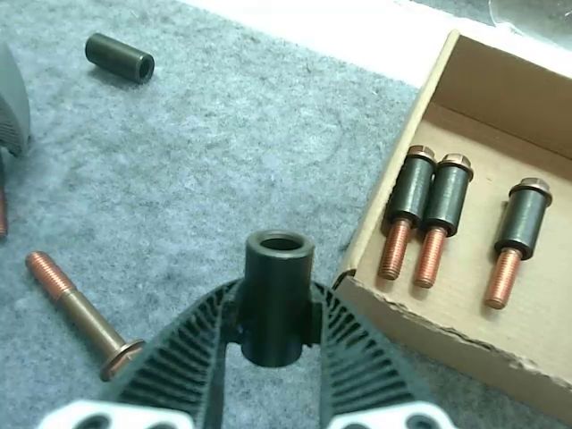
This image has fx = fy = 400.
> What's the range from the camera to the spot at pixel (254, 51)? Use a full sentence.
The distance from the camera to the spot at pixel (254, 51) is 0.262 m.
> How distant is the spot at pixel (172, 15) from the spot at pixel (160, 79)? Use a full sentence.
From the spot at pixel (160, 79) to the spot at pixel (172, 15) it is 0.057 m.
> Tell me how far it is between the spot at pixel (301, 336) and the spot at pixel (254, 51). Use a full sentence.
Taking depth into account, the spot at pixel (301, 336) and the spot at pixel (254, 51) are 0.206 m apart.
> Find the depth of the spot at pixel (4, 360). Use a full sentence.
Looking through the camera, the spot at pixel (4, 360) is about 0.166 m away.
